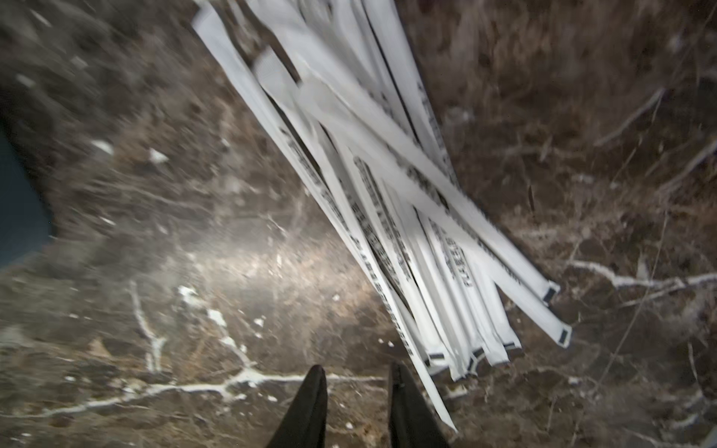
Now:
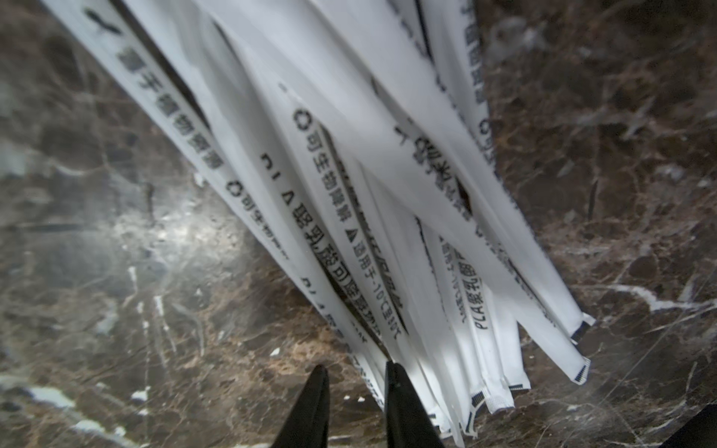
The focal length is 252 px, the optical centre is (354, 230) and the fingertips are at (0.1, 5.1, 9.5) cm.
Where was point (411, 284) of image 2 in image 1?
[415, 248]
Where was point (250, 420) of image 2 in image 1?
[317, 351]
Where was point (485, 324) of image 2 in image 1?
[470, 282]
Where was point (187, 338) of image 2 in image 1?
[289, 282]
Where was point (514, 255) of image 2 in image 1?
[480, 232]
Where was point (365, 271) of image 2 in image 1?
[387, 236]
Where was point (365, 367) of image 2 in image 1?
[395, 313]
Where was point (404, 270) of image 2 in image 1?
[409, 237]
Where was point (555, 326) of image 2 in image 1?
[525, 288]
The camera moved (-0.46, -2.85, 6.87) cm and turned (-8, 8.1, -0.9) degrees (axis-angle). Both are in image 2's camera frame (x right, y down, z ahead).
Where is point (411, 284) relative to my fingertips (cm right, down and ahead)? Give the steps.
Match in image 1: (415, 248)
Lens distortion: small
Corrected for the turn = (415, 248) rotated by (8, -8.1, 0.9) degrees = (378, 213)
Parallax in y = 213 - 284 = -71 px
Pixels from centre = 213 - 230 = -17 px
Depth = (focal length * move down - pixels from centre * move ahead) / parallax = (252 * (-2.85) - (-17) * 6.87) / (-71) = (-718.2 - (-116.79)) / (-71) = -601.41 / (-71) = 8.5 cm
Right of the camera = (x - centre x) * depth / focal length = (411 - 354) * 8.5 / 252 = 1.9 cm
Down from the camera = (y - centre y) * depth / focal length = (284 - 230) * 8.5 / 252 = 1.8 cm
Offset = (right, down, depth) - fingertips = (1.9, 1.8, 8.5) - (0.1, 5.1, 9.5) = (1.8, -3.3, -1.0) cm
Between the fingers? no
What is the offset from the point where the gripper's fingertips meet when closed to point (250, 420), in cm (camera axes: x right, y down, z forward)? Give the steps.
Match in image 1: (317, 351)
Lens distortion: small
Corrected for the turn = (317, 351) rotated by (8, -8.1, 0.9) degrees = (281, 312)
Parallax in y = 312 - 420 = -108 px
Pixels from centre = 312 - 230 = 82 px
Depth = (focal length * move down - pixels from centre * move ahead) / parallax = (252 * (-2.85) - 82 * 6.87) / (-108) = (-718.2 - 563.34) / (-108) = -1281.54 / (-108) = 11.9 cm
Right of the camera: about -5.0 cm
Down from the camera: about 8.4 cm
Offset = (right, down, depth) - fingertips = (-5.0, 8.4, 11.9) - (0.1, 5.1, 9.5) = (-5.1, 3.3, 2.4) cm
Between the fingers? no
